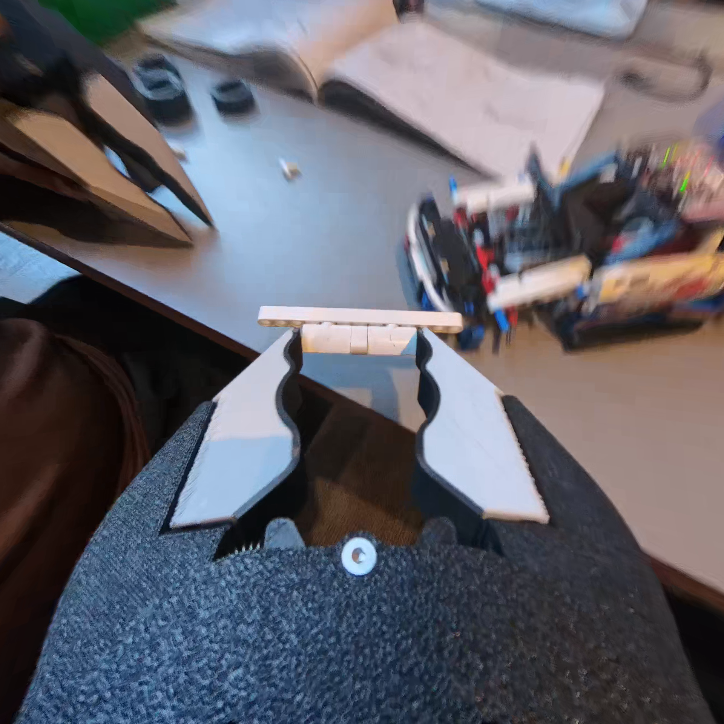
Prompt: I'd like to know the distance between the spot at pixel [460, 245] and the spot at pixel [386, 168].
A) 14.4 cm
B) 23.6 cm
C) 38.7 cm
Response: A) 14.4 cm

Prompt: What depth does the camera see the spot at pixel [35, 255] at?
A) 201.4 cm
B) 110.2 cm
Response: B) 110.2 cm

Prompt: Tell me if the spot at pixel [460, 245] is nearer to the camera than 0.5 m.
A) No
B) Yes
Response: B) Yes

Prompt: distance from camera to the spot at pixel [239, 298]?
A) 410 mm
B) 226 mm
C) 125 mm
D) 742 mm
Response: B) 226 mm

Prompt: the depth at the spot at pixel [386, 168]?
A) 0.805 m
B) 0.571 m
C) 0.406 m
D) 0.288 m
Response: D) 0.288 m

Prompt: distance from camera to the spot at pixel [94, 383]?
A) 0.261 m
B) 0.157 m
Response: A) 0.261 m

